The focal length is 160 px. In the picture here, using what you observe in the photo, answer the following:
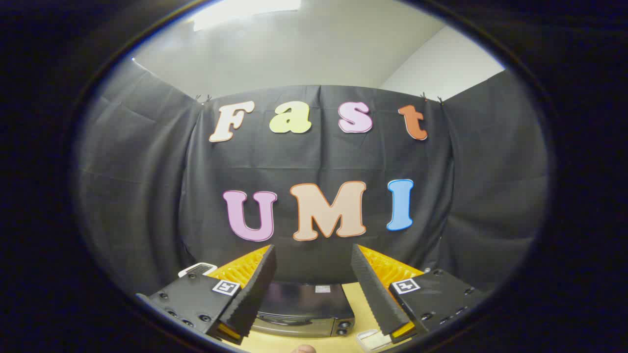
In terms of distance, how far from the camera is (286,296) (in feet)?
1.359

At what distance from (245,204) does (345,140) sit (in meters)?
0.620

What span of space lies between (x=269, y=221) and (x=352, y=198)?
0.409 meters

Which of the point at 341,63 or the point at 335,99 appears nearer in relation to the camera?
the point at 335,99

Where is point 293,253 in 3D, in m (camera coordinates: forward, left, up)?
(0.702, 0.118, -0.388)

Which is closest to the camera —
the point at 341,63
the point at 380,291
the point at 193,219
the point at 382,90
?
the point at 380,291

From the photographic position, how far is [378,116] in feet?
2.693

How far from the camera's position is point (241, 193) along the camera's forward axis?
0.730 meters

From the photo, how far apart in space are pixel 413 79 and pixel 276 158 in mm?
1567

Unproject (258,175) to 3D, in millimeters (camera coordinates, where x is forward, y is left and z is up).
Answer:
(748, 290, 41)

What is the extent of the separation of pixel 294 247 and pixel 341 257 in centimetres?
24.1

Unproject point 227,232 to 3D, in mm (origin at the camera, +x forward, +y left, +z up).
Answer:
(707, 466, -293)

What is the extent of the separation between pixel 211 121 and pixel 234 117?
0.572ft

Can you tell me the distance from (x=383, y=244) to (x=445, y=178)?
24.69 inches

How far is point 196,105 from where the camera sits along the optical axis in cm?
76.8

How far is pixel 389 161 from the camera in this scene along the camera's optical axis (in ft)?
2.570

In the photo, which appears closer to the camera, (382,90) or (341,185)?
(341,185)

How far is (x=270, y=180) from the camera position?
744 mm

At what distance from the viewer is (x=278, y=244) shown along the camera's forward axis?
705mm

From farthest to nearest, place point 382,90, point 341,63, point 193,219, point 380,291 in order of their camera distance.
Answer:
point 341,63 → point 382,90 → point 193,219 → point 380,291

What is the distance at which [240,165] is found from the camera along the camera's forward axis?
756 mm

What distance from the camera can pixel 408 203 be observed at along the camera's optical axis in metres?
0.758

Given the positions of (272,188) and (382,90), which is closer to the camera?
(272,188)
